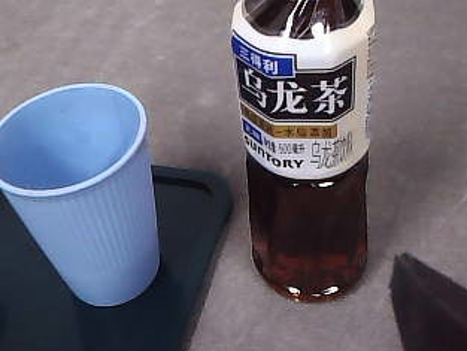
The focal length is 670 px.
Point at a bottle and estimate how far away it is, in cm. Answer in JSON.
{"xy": [302, 41], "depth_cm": 26.3}
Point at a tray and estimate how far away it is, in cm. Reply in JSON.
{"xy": [33, 336], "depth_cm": 37.6}
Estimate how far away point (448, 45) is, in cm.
51.7
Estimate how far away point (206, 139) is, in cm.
48.1
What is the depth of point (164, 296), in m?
0.38
